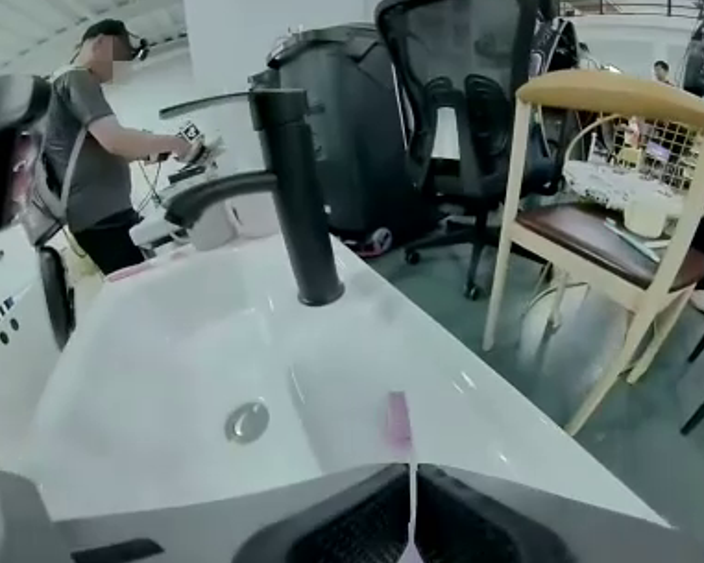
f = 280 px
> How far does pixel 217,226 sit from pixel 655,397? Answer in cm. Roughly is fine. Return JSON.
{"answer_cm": 115}
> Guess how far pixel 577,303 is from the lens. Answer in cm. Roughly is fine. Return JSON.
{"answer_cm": 86}
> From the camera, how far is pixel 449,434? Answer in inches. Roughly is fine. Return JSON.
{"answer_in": 5}
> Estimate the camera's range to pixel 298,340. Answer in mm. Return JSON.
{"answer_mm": 231}
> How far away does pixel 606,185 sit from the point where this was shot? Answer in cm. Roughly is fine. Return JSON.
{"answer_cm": 59}
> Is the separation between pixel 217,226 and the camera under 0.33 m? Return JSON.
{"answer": false}
